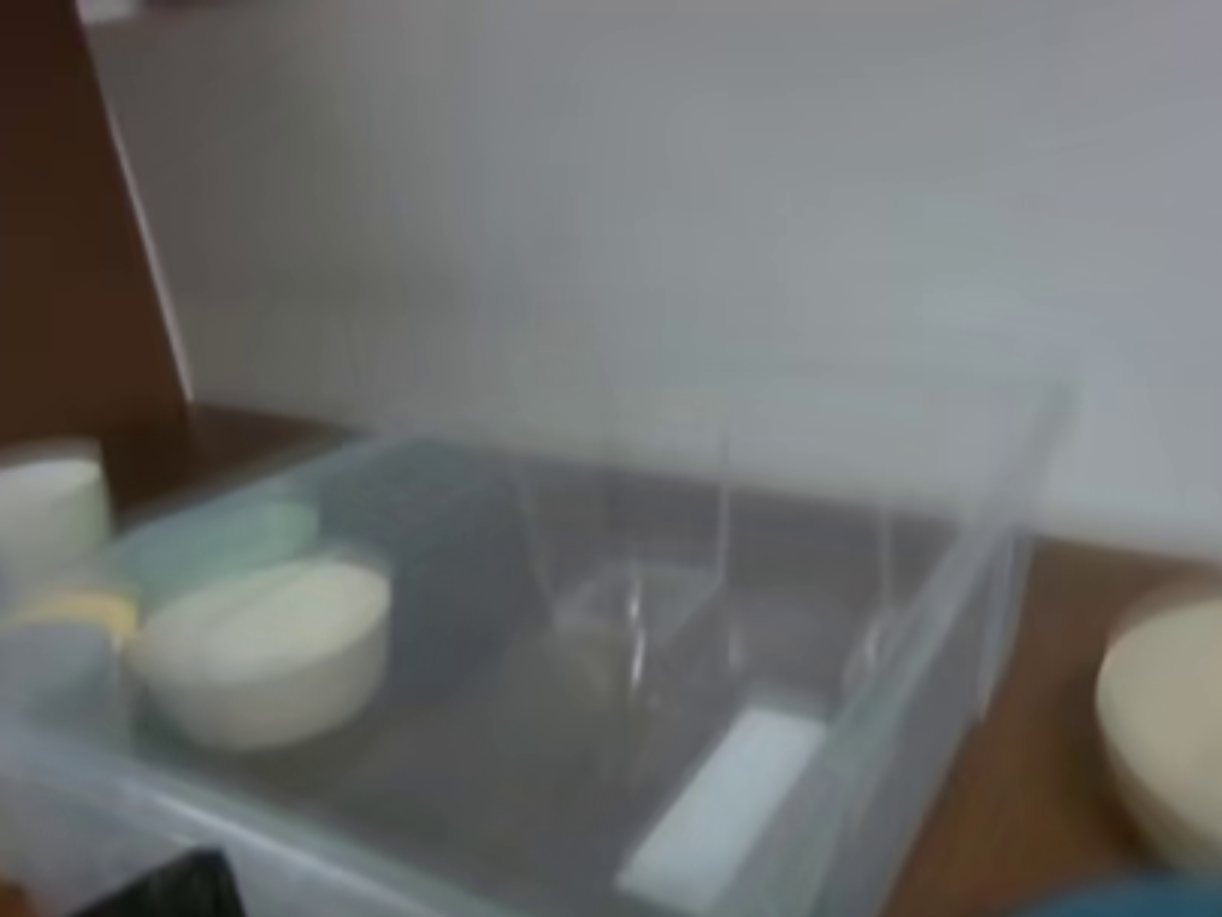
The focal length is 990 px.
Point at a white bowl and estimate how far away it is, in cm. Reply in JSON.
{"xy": [261, 652], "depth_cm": 37.8}
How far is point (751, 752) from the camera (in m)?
0.412
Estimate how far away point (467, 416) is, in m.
0.857
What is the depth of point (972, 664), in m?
0.391
